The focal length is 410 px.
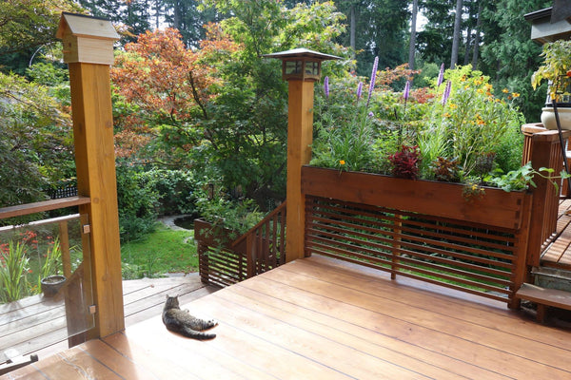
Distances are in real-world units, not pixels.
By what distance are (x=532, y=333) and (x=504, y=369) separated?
50 cm

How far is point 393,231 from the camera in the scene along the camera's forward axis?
10.9 ft

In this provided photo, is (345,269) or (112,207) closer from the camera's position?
(112,207)

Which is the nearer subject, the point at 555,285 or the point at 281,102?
the point at 555,285

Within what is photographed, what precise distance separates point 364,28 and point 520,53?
25.1ft

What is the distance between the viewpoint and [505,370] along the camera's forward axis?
7.11ft

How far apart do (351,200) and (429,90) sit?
359cm

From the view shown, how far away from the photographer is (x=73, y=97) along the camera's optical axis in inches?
90.9

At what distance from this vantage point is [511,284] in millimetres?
2811

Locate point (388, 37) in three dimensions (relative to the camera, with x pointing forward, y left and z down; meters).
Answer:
(16.36, -4.10, -6.06)

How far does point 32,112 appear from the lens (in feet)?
12.2

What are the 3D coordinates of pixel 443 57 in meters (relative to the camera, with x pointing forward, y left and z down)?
(14.48, -5.57, -4.66)

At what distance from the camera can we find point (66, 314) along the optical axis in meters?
2.41

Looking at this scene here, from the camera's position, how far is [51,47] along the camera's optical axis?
407 centimetres

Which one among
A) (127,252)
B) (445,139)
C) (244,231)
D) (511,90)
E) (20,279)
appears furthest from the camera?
(511,90)

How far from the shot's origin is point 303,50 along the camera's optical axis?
3.50 meters

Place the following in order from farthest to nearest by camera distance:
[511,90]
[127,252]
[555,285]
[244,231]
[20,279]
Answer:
[511,90], [127,252], [244,231], [555,285], [20,279]

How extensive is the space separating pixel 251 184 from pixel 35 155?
2976mm

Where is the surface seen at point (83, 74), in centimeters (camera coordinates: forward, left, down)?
(225, 110, -63)

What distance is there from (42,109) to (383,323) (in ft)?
11.1

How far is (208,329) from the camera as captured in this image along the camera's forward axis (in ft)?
8.55

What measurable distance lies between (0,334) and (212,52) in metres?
4.30

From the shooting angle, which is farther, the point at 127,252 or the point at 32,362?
the point at 127,252
